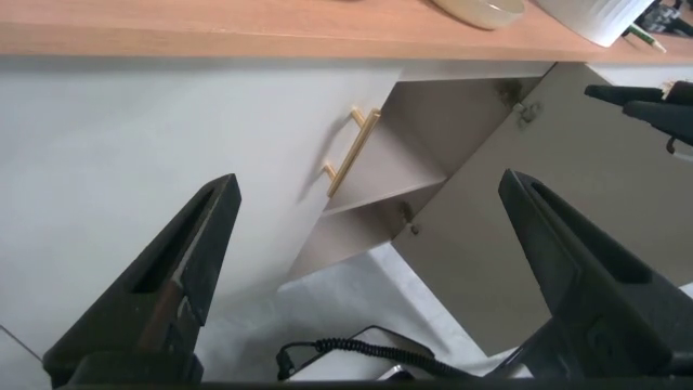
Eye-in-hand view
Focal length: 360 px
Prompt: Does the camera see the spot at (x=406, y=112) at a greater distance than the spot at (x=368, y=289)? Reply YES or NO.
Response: NO

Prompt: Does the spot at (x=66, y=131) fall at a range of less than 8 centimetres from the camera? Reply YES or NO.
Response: NO

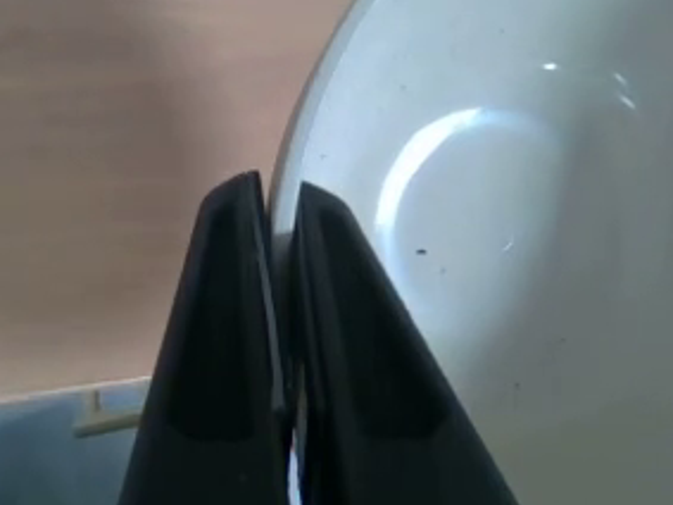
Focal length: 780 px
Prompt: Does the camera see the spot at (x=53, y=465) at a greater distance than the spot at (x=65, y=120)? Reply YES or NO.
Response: YES

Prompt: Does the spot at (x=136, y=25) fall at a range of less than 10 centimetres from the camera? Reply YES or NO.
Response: NO

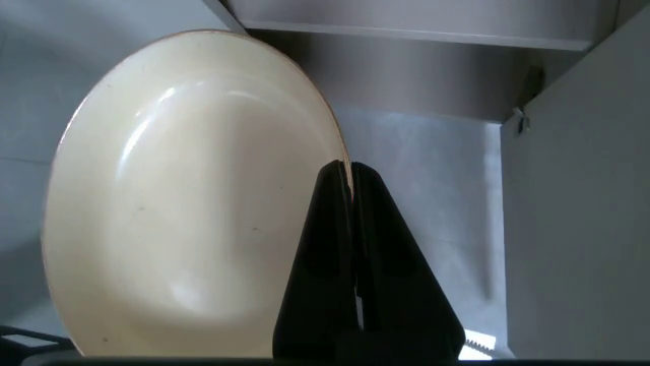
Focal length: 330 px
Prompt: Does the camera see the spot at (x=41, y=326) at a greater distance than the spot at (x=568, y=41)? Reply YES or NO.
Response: YES

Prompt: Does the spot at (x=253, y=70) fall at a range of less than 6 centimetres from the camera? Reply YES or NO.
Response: NO

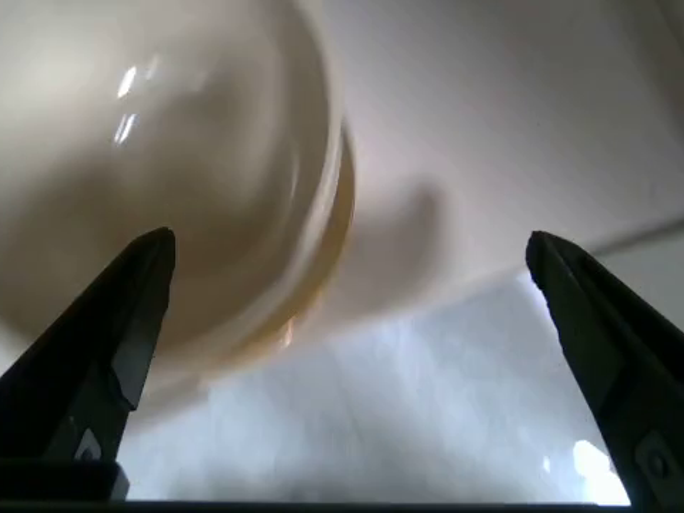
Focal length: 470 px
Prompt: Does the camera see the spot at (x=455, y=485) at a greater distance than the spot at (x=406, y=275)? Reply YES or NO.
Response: YES

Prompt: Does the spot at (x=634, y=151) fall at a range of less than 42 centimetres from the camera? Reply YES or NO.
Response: YES

